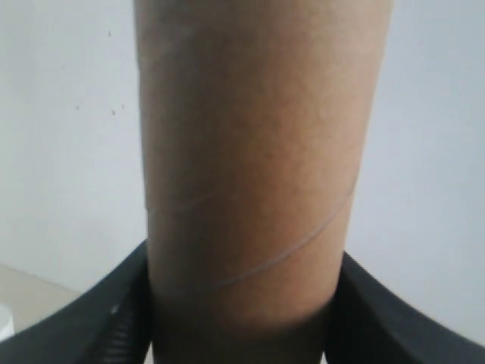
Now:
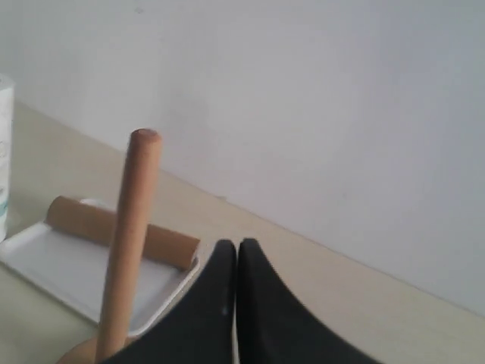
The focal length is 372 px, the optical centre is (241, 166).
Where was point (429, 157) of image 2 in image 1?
out of view
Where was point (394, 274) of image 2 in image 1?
out of view
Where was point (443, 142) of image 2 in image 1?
out of view
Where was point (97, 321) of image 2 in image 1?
out of view
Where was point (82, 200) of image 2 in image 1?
out of view
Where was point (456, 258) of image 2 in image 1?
out of view
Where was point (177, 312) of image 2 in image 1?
on the gripper
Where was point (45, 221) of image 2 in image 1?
out of view
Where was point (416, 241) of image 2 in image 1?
out of view
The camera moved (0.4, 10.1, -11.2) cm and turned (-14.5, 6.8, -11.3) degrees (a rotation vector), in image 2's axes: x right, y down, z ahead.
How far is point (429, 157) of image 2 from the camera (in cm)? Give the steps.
Match in image 1: out of view, so can't triangulate
Estimated depth ≈ 61.8 cm
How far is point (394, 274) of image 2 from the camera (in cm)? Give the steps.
Match in image 1: out of view, so can't triangulate
Estimated depth ≈ 72.2 cm
